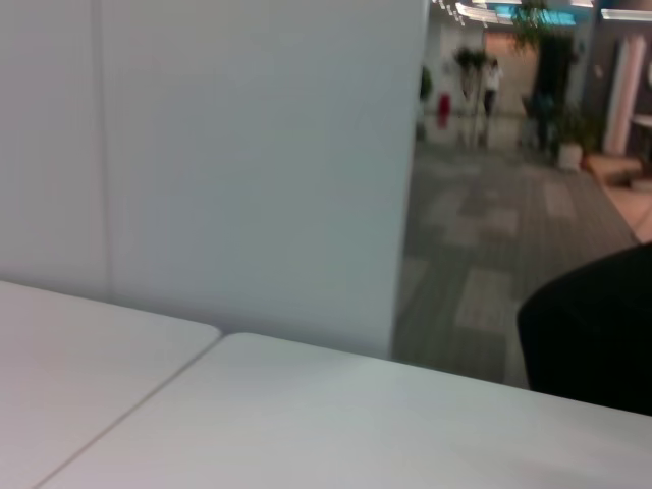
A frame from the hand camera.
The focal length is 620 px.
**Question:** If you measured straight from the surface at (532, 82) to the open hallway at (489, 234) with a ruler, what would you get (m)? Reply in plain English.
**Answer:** Around 1.985 m.

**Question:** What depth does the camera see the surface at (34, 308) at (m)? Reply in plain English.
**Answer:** 0.797 m from the camera.

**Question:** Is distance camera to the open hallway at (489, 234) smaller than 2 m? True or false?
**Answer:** False.

